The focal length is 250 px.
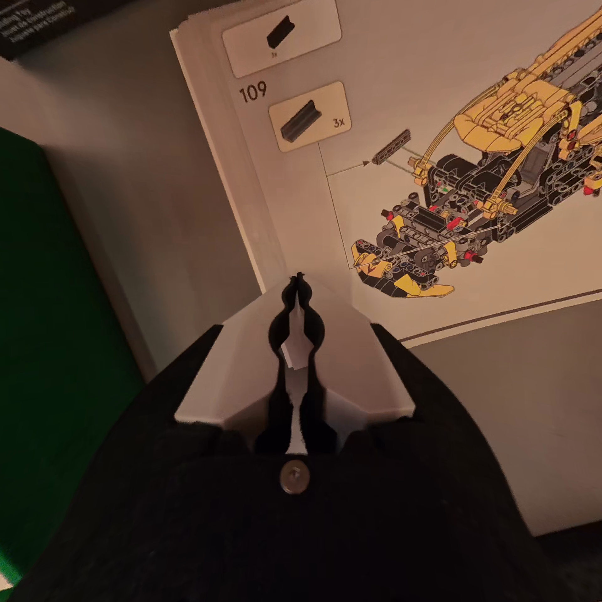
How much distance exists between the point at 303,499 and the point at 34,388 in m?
0.109

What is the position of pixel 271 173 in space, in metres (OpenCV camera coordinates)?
(-0.016, -0.070, 0.139)

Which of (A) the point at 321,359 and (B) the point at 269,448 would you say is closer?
(A) the point at 321,359

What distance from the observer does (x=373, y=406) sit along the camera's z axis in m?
0.067

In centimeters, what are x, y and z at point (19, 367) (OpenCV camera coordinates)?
(-10.0, 2.4, 9.0)

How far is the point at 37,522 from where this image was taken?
0.271ft

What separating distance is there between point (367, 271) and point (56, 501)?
173 mm

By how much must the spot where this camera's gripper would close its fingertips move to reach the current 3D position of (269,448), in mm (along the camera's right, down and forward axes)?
(-24, 128, 42)

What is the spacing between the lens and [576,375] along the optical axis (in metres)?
0.200

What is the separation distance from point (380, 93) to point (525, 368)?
0.708 ft

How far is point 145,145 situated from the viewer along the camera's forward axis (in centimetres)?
13.2

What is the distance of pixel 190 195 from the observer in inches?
5.52

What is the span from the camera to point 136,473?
5.4cm

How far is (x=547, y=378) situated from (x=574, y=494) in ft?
0.496

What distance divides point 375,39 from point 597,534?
461 mm

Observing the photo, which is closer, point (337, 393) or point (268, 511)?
point (268, 511)

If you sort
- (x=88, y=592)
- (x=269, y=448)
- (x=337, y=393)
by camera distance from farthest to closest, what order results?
(x=269, y=448)
(x=337, y=393)
(x=88, y=592)

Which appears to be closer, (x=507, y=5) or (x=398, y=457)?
(x=398, y=457)

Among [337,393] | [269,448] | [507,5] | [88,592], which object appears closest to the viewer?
[88,592]

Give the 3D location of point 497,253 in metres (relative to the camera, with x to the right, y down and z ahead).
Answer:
(0.121, -0.029, 0.155)

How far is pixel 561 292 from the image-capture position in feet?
0.513

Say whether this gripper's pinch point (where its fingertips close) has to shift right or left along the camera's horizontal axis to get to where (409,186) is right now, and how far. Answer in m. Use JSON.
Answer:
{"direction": "right", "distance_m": 0.062}

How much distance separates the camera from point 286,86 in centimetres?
12.7

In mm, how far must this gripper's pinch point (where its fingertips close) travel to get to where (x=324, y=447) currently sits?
138

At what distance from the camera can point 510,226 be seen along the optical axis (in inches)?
5.89

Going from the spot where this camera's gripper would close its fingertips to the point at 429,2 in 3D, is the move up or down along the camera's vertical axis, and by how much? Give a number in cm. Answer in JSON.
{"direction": "up", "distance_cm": 12.7}

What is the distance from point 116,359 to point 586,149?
0.282 metres
